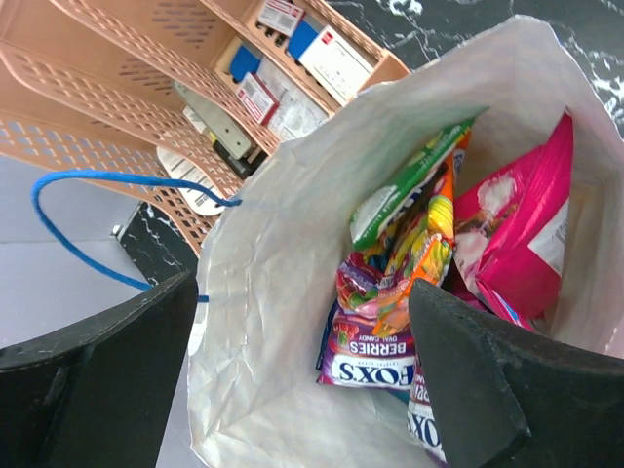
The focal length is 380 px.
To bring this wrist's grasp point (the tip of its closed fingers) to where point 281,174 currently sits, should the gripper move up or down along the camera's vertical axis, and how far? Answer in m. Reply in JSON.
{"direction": "up", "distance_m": 0.059}

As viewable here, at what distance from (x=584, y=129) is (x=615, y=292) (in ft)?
0.333

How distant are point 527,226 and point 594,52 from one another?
0.303m

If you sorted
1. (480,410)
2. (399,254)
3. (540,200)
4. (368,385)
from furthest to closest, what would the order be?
(368,385) > (399,254) > (540,200) > (480,410)

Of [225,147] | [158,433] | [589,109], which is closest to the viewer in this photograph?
[158,433]

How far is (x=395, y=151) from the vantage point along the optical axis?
0.337 meters

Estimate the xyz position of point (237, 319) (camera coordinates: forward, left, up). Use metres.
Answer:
(0.286, 0.050, -0.062)

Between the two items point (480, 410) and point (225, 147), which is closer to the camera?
point (480, 410)

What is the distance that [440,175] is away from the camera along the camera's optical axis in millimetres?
291

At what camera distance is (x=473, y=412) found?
91 millimetres

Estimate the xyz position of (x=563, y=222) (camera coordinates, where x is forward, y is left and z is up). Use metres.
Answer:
(0.201, -0.137, 0.007)

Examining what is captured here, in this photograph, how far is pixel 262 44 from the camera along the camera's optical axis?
20.09 inches

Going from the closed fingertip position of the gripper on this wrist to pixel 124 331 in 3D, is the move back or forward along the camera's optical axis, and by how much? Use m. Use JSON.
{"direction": "back", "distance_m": 0.058}

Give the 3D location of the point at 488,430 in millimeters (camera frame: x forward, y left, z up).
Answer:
(83, -41, -43)

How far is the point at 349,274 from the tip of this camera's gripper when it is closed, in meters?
0.243

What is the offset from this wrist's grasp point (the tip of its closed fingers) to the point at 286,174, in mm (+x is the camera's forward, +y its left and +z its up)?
(99, 10, 59)

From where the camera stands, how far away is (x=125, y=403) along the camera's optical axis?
0.303ft

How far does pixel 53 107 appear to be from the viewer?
0.465 metres

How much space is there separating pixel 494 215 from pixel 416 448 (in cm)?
26.7

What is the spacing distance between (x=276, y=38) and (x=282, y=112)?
0.111 m

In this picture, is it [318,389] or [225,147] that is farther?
[225,147]

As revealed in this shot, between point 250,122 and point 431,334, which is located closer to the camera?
point 431,334

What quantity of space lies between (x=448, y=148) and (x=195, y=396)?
25.4cm

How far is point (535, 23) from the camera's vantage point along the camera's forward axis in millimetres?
157

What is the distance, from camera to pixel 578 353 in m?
0.076

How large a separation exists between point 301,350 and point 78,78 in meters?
0.396

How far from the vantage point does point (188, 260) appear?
0.615 metres
